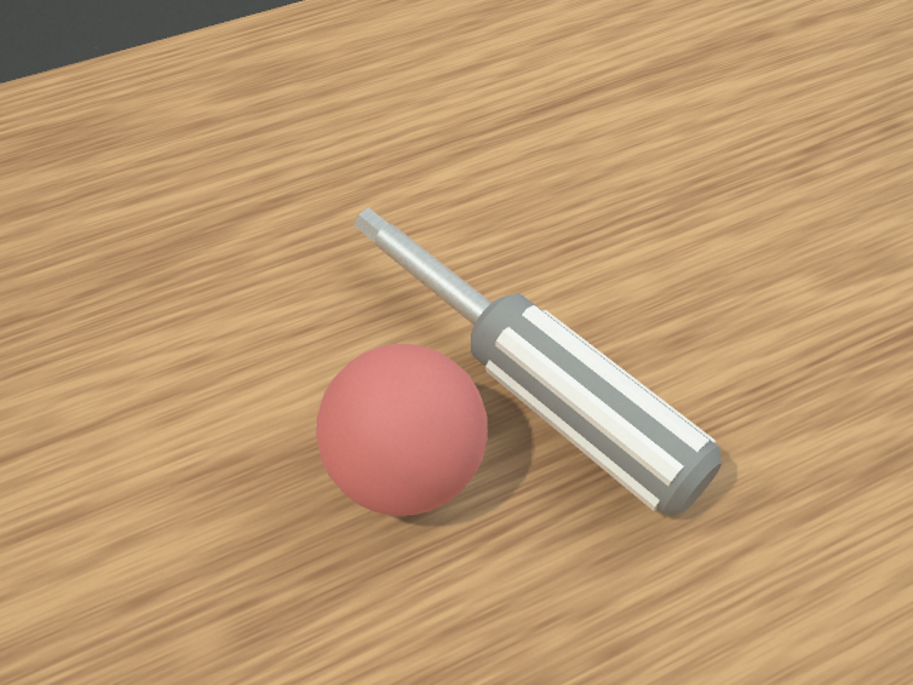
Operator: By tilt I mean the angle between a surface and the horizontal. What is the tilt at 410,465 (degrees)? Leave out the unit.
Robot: 53
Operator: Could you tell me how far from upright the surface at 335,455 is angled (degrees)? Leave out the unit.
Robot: 23
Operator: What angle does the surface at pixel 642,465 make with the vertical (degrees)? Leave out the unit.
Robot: 21
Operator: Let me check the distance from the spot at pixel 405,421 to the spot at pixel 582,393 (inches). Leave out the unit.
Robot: 2
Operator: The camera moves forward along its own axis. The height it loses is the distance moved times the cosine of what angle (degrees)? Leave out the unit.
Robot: 35
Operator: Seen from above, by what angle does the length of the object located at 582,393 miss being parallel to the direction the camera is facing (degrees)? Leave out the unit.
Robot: 46
